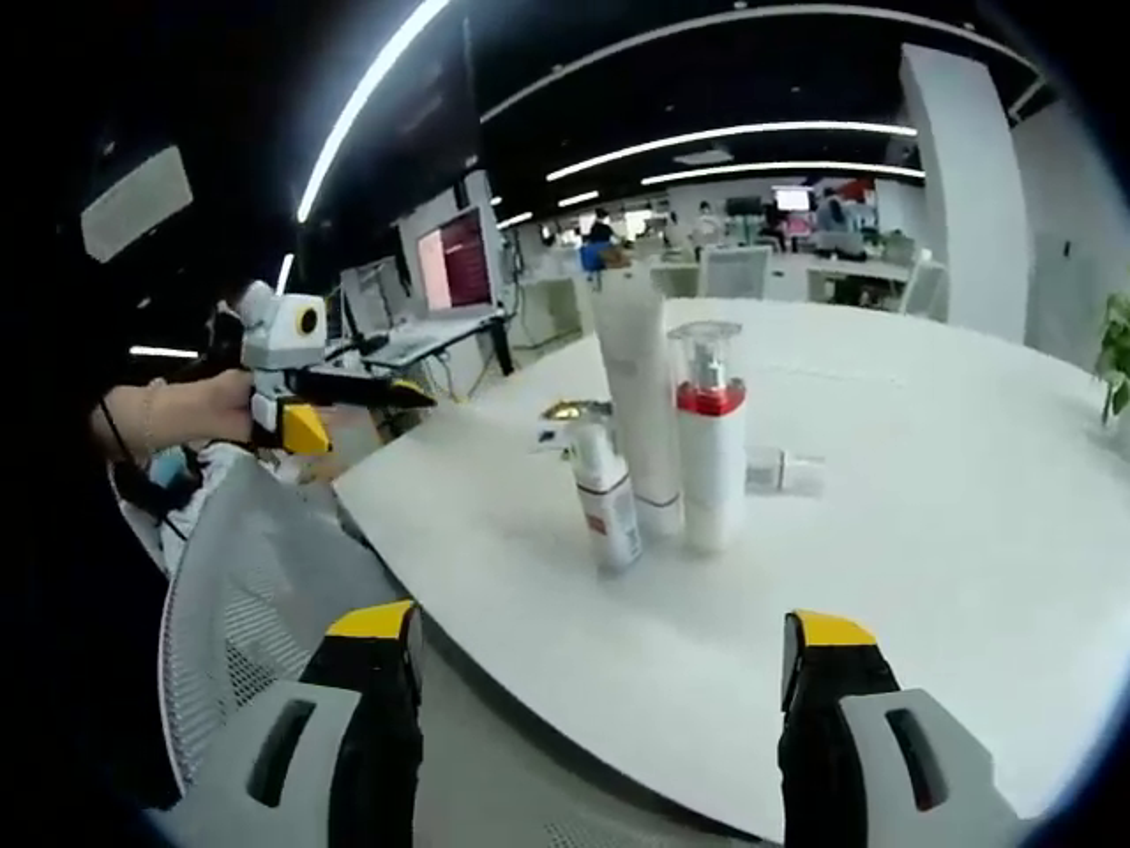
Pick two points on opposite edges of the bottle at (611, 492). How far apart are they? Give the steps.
True size: about 3.3 cm
Opposite edges: (580, 499), (631, 489)
Size in pixels = sqrt((631 - 580)^2 + (499 - 489)^2) = 52 px
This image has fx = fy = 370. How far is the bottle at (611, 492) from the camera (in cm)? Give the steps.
Distance = focal length * true size / size in pixels = 370 * 3.3 / 52 = 23.5 cm
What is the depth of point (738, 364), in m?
0.589
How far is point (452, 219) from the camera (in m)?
0.695
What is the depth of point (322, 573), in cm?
24.7
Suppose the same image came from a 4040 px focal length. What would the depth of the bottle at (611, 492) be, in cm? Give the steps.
Distance = focal length * true size / size in pixels = 4040 * 3.3 / 52 = 256.4 cm
